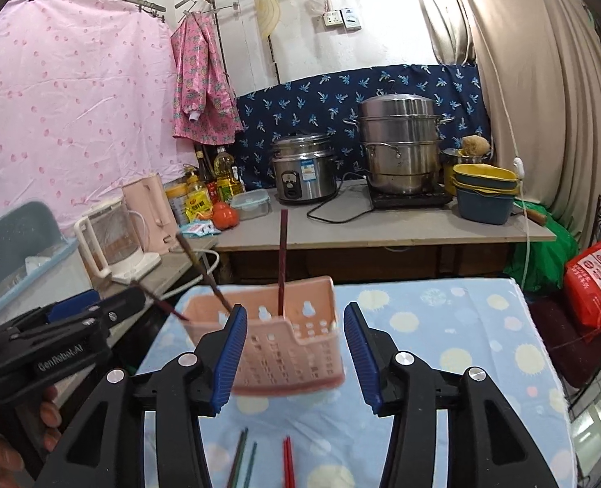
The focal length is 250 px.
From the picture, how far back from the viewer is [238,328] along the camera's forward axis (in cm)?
10.3

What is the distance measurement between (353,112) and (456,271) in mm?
778

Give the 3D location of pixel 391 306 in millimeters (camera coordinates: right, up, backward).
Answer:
(168, -113, -435)

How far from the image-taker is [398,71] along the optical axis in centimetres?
85.8

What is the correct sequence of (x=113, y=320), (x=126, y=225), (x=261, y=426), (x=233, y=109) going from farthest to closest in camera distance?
(x=233, y=109) → (x=126, y=225) → (x=261, y=426) → (x=113, y=320)

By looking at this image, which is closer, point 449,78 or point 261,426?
point 261,426

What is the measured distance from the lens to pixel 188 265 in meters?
0.628

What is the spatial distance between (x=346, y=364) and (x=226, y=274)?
68.5 cm

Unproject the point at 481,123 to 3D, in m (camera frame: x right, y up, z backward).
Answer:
(0.756, 0.505, -0.769)

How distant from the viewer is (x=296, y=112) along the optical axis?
106.3 cm

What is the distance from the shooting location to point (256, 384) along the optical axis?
1.002 ft

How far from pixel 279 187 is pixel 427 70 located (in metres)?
0.844

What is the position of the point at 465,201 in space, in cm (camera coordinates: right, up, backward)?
(48.1, 12.6, -62.0)

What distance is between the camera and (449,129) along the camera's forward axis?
867mm

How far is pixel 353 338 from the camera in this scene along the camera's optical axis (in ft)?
0.335

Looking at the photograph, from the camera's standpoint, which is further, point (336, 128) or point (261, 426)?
point (336, 128)

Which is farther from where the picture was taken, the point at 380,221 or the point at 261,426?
the point at 380,221

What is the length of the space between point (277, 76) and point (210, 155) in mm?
549

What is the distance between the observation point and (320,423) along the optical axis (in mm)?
260

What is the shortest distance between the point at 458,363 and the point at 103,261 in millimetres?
808

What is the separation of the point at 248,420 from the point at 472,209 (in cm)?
74.2

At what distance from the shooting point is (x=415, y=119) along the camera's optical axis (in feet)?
2.107

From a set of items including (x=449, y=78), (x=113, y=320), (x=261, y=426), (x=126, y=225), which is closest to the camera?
(x=113, y=320)
